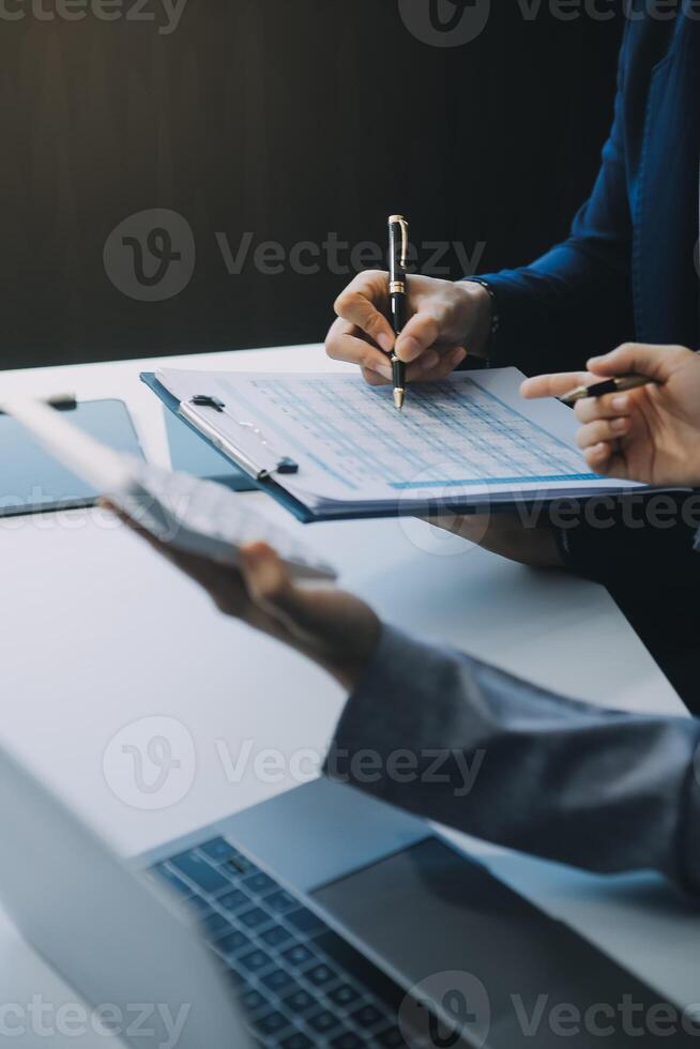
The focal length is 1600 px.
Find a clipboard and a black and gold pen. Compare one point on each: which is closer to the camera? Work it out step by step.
Clipboard: pixel (337, 514), depth ≈ 95.2 cm
Black and gold pen: pixel (397, 294), depth ≈ 122.7 cm
Compare the depths: 95.2 < 122.7
Answer: clipboard
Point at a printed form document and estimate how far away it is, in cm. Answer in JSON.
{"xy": [387, 441], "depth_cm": 107.3}
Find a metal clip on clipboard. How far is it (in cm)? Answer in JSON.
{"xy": [229, 446], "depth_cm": 102.9}
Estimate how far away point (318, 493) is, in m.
0.961
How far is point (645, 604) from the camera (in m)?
1.141
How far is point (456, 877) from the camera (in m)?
0.790
